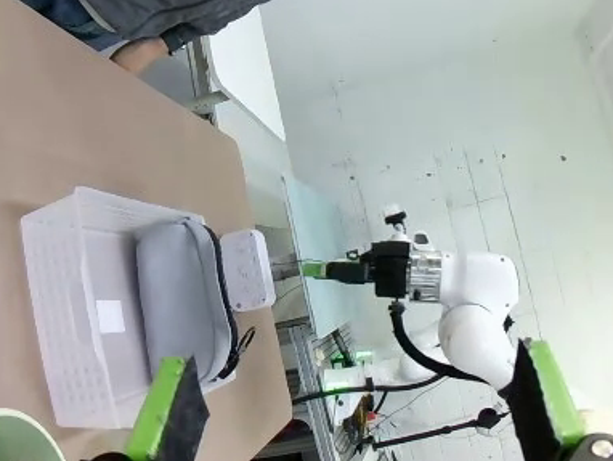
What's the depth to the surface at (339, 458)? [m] 2.072 meters
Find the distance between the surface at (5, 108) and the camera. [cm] 49.5 centimeters
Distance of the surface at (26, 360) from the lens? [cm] 45.7 centimeters
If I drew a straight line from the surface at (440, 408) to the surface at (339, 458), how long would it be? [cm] 161.6 centimeters
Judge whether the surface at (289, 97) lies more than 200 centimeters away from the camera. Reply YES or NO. YES
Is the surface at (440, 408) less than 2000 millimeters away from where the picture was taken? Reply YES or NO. NO
